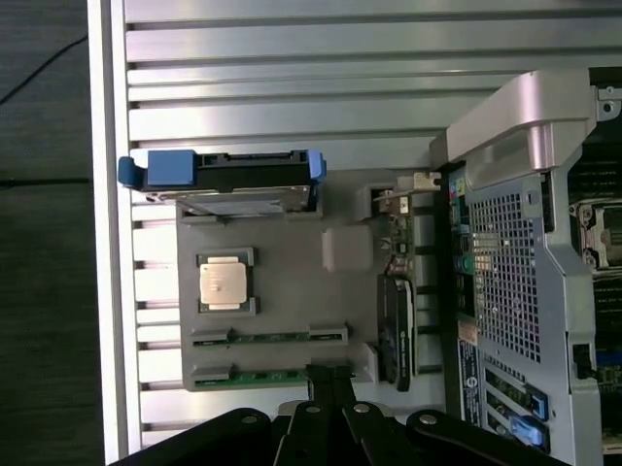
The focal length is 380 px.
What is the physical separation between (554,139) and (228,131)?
0.280m

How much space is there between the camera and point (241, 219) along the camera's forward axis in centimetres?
37.0

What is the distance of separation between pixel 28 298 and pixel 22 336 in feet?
0.392

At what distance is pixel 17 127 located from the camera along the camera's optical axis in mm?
1219

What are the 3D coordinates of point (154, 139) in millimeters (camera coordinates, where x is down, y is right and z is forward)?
(-98, -156, 380)

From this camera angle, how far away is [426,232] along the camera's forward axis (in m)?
0.385

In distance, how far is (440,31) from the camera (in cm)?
39.2

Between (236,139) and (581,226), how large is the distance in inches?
13.69

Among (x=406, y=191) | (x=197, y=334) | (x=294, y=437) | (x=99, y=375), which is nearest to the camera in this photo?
(x=294, y=437)

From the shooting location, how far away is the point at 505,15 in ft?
1.292

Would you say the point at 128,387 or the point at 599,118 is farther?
the point at 128,387

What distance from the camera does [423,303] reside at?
0.382 metres

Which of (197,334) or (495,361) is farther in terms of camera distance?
(197,334)

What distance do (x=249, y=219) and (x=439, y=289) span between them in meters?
0.198

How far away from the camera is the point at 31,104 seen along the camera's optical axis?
48.16 inches

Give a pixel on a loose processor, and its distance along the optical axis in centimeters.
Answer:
(224, 284), 35.6 centimeters

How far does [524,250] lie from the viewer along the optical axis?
0.827ft

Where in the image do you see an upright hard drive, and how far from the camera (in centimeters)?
(238, 184), 22.5 centimeters

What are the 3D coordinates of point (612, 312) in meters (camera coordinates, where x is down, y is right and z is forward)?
(0.073, 0.294, 0.367)

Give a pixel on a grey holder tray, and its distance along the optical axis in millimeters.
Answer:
[281,290], 369 millimeters
